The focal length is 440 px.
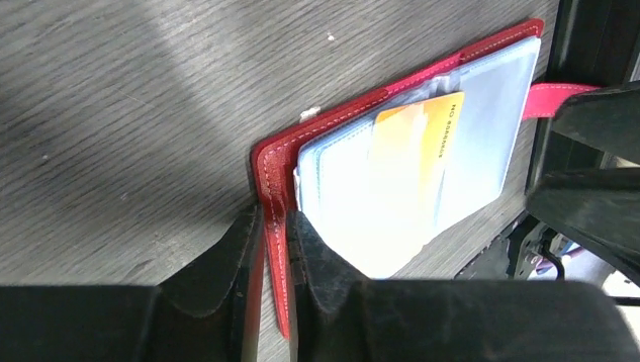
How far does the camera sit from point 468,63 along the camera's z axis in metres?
0.186

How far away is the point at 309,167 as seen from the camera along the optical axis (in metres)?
0.147

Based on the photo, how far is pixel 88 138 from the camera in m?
0.100

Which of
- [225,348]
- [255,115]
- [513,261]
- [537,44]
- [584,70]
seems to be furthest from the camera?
[513,261]

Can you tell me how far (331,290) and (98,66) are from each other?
7.1 cm

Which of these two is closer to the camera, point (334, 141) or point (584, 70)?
point (334, 141)

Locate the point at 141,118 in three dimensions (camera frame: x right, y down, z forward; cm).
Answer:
(-4.6, -1.6, 10.7)

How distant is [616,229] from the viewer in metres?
0.124

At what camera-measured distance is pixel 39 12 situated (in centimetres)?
8.2

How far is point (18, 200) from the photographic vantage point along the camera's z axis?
0.096 m

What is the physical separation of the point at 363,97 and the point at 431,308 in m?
0.129

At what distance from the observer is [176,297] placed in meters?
0.074

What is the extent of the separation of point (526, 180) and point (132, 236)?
274 millimetres

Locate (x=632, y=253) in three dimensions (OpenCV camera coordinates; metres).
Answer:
(0.084, 0.019, 0.127)

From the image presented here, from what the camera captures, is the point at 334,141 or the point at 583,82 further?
the point at 583,82

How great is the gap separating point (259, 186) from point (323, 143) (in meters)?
0.026

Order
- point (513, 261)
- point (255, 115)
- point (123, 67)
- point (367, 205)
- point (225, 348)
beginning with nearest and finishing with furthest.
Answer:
point (225, 348) < point (123, 67) < point (255, 115) < point (367, 205) < point (513, 261)

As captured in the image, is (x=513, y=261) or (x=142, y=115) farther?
(x=513, y=261)

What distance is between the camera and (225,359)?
6.3 centimetres

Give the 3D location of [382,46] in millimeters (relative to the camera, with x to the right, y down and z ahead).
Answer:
(22, -47, 153)

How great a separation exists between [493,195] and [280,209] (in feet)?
0.517

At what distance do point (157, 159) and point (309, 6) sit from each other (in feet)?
0.202

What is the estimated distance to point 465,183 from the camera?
0.748 ft
